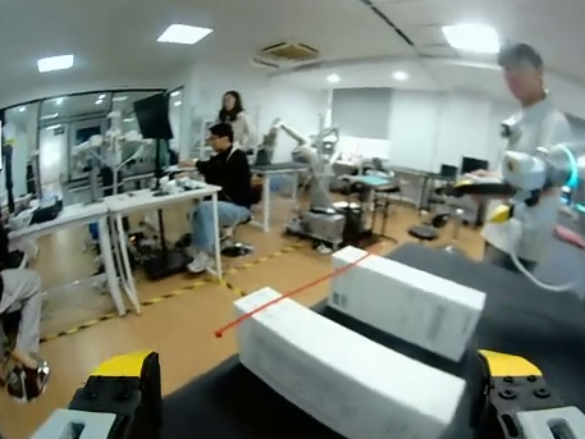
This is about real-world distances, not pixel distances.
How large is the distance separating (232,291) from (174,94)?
478.9 centimetres

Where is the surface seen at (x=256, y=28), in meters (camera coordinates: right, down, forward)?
(-0.517, -2.444, 2.827)

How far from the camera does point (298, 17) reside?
2.487 m

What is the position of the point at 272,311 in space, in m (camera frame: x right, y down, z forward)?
(-0.026, 0.111, 0.315)

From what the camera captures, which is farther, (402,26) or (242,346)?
(402,26)

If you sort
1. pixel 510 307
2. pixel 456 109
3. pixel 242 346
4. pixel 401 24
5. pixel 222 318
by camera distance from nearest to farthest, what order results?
pixel 242 346 → pixel 510 307 → pixel 222 318 → pixel 401 24 → pixel 456 109

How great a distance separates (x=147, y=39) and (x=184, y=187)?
2719 mm

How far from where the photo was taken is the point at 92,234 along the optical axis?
2.467 meters

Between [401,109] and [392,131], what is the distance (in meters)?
0.512

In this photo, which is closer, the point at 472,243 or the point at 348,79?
the point at 472,243

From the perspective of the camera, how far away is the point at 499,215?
0.375 m

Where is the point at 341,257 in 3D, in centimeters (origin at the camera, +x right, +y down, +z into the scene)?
(8.7, 6.9, 48.1)

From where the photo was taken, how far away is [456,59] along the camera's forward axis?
9.263 feet

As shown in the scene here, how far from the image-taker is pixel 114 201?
59.86 inches

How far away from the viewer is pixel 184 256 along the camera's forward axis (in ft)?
7.657

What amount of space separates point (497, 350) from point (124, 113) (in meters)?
6.424

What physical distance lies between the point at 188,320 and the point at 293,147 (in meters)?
4.809

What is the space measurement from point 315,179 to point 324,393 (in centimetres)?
289.0

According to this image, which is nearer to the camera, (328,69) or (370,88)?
(328,69)

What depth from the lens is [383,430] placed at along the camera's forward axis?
196 mm

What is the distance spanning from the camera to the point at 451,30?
6.855 feet

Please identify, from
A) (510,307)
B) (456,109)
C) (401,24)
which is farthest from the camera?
(456,109)

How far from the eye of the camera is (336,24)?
2626 mm
